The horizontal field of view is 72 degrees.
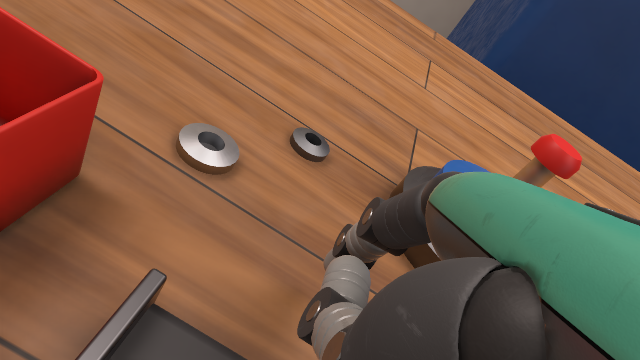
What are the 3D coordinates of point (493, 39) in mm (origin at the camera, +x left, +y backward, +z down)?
(-476, -1222, -386)

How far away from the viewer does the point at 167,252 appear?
24.7 cm

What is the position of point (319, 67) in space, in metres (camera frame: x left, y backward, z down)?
(0.001, -0.517, -0.131)

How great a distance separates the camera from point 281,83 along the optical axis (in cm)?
44.5

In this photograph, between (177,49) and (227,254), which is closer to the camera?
(227,254)

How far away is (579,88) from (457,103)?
0.66 meters

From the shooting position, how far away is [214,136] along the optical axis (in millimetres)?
323

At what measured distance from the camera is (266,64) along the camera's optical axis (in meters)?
0.46

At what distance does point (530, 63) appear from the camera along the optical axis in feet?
3.74

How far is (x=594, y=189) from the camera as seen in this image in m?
0.72

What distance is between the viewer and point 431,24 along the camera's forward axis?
240.0cm

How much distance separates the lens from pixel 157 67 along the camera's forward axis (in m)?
0.36

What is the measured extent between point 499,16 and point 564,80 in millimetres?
306

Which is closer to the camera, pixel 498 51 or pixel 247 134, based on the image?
pixel 247 134

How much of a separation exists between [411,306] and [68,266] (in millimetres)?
182

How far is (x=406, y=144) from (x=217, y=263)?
293mm

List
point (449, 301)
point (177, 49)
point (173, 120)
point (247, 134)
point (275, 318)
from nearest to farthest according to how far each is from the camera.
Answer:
point (449, 301) → point (275, 318) → point (173, 120) → point (247, 134) → point (177, 49)

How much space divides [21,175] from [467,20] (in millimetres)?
1860

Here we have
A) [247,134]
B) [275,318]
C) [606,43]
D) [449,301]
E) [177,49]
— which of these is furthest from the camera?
[606,43]

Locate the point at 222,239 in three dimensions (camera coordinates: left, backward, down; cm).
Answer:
(6.0, -27.2, 3.6)

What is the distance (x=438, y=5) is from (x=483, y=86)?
67.98 inches

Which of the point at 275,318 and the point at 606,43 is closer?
the point at 275,318

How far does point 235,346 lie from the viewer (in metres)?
0.23
